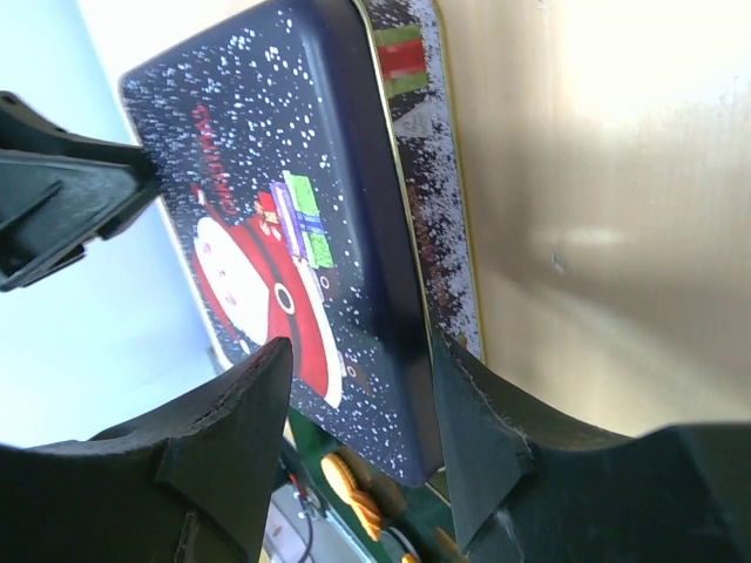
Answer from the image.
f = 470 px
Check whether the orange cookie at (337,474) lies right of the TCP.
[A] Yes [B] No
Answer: B
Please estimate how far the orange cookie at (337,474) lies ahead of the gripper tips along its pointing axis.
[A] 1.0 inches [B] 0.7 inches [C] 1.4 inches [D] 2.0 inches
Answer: D
